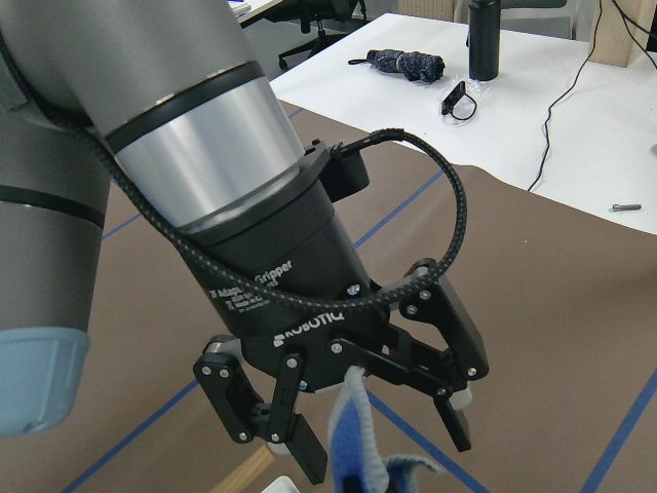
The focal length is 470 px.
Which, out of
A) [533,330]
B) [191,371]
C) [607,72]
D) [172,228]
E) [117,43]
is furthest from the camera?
[607,72]

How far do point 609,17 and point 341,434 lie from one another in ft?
4.056

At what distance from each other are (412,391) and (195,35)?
455 mm

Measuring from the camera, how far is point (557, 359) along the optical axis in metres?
0.532

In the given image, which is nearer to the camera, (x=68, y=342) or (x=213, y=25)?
(x=213, y=25)

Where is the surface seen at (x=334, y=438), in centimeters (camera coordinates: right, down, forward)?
(0.2, 7.5, 18.4)

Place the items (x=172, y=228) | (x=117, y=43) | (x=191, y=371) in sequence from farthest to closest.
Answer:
(x=191, y=371), (x=172, y=228), (x=117, y=43)

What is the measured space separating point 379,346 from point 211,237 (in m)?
0.099

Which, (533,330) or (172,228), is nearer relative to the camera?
(172,228)

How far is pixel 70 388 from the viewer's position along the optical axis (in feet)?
0.825

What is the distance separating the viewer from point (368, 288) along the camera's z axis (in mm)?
238

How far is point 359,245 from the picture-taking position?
0.729 metres

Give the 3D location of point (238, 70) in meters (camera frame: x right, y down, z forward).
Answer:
(-0.039, -0.074, 0.201)

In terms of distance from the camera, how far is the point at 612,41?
3.592 ft

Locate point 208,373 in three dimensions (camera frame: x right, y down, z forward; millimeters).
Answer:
(-63, 67, 248)

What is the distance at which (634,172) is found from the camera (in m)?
0.863

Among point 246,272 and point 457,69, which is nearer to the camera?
point 246,272

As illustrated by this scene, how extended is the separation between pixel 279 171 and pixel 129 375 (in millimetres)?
545

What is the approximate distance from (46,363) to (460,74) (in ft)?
4.043

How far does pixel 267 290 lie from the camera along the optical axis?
0.705 feet

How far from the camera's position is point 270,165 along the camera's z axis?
0.681ft

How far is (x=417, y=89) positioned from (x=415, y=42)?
29.6 cm

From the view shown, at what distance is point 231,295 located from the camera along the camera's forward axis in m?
0.221
